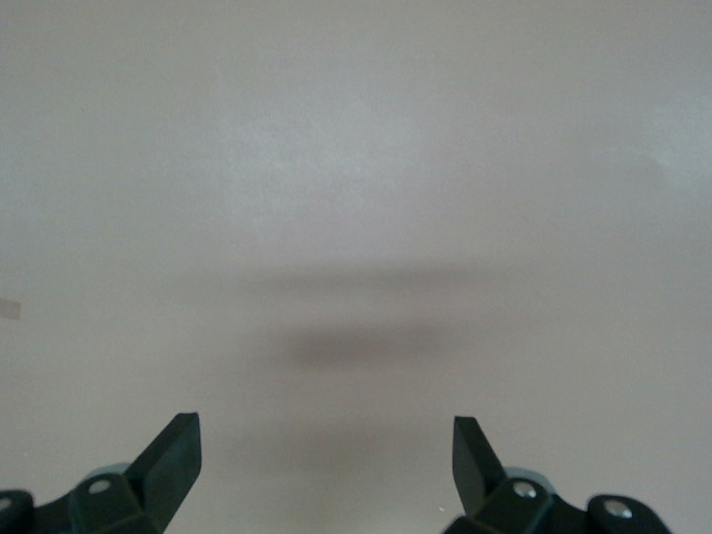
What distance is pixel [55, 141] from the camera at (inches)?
The depth is 19.8 in.
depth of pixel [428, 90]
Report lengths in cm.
Maybe 51.8 cm.
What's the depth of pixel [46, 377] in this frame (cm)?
Around 54.0 cm.
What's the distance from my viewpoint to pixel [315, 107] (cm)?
Somewhere near 51.4 cm.
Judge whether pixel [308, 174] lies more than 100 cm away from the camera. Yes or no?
No.
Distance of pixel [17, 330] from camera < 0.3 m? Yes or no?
No.
